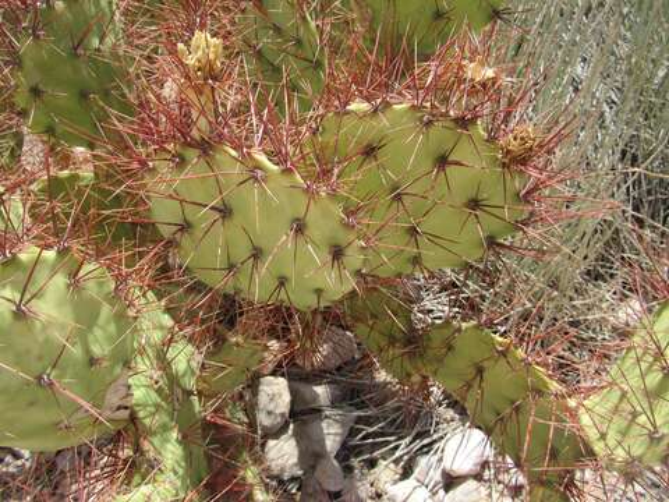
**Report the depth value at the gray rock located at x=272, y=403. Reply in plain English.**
1.142 m or so.

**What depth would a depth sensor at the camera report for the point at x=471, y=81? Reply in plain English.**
Roughly 0.883 m.

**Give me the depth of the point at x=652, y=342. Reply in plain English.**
Maybe 0.891 m.

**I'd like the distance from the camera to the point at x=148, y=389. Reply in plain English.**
It's 0.934 m away.

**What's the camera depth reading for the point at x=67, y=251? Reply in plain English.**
Roughly 0.846 m.

